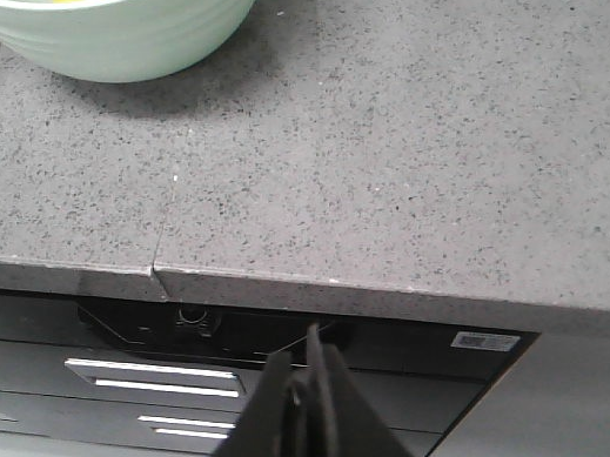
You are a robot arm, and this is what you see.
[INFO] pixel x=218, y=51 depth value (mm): 375
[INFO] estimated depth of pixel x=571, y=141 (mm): 330
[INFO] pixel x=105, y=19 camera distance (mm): 262
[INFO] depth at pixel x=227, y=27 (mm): 322
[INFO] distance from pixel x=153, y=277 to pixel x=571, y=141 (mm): 242
